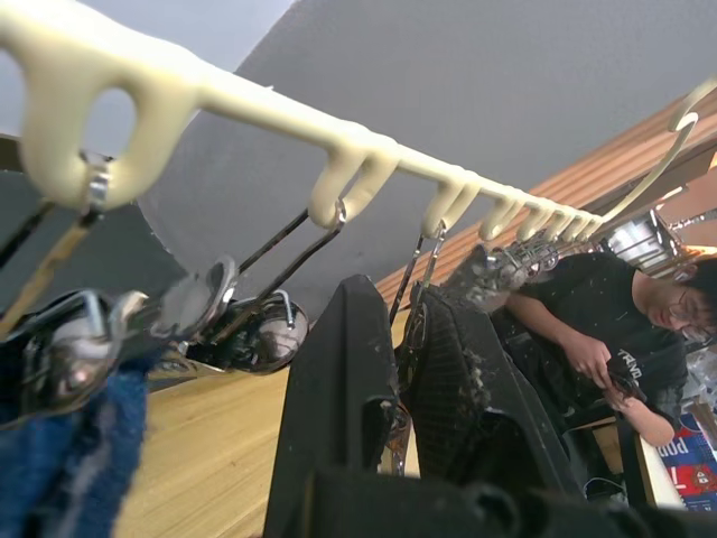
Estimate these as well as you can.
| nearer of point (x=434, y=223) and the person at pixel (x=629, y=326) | point (x=434, y=223) |
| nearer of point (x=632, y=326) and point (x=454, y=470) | point (x=454, y=470) |
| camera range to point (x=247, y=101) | 7.7 cm |
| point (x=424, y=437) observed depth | 7.5 cm |
